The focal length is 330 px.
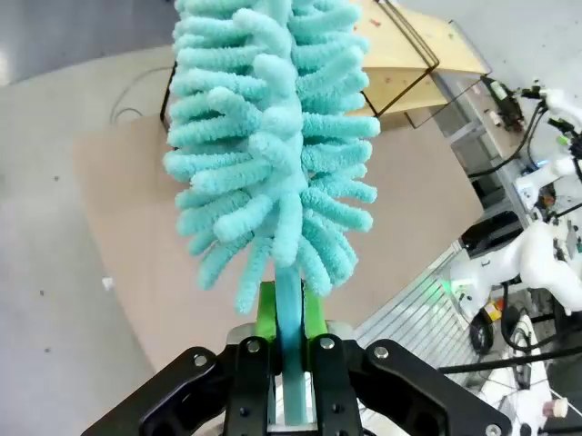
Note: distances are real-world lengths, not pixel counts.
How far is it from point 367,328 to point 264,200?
2.812 feet

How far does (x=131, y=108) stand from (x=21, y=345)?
1205 mm

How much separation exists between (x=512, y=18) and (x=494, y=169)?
2.169 metres

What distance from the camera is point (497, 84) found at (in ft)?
6.781

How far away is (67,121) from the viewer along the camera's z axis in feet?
4.137

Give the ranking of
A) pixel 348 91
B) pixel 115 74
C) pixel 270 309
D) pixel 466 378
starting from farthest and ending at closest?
1. pixel 115 74
2. pixel 466 378
3. pixel 270 309
4. pixel 348 91

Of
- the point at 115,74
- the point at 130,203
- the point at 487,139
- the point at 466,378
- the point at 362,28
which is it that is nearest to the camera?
the point at 362,28

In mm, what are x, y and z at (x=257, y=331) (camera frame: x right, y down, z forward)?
(-12, 39, 114)

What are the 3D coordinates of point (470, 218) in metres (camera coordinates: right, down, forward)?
(0.638, -0.016, 1.063)

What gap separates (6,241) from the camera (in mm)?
978

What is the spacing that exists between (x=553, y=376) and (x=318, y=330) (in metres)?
3.555

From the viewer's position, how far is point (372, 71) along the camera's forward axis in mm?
465

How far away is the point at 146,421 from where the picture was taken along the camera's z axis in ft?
0.245

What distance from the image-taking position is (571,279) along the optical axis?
30.43 inches

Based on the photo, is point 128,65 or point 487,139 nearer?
point 128,65

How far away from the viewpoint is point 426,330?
3.190 ft

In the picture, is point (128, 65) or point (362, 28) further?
point (128, 65)

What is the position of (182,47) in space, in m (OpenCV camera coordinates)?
(-0.035, -0.055, 0.090)

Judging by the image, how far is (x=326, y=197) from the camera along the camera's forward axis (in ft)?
0.353

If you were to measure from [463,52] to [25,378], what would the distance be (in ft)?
6.038

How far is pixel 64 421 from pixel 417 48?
5.271 ft

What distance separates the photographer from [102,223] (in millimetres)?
521

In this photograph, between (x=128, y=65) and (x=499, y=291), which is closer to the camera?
(x=499, y=291)
